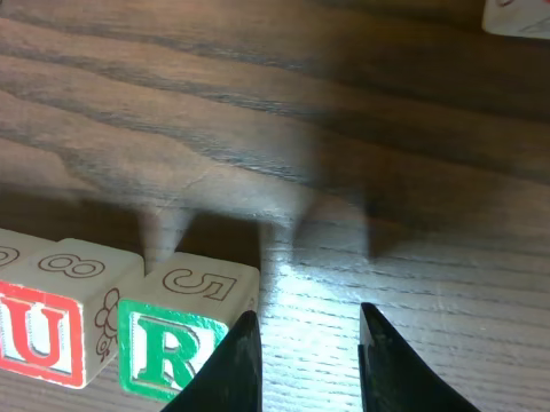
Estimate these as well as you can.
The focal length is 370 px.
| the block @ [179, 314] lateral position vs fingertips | 30 mm to the left |
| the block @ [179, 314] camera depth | 93 mm |
